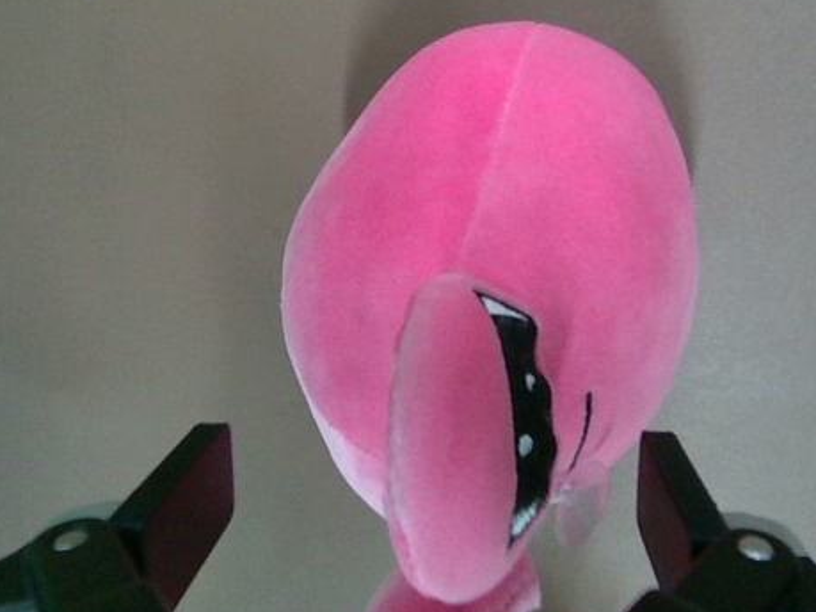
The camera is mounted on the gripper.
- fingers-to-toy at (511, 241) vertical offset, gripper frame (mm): up 55
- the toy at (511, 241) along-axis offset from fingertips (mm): 7
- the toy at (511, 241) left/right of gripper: right
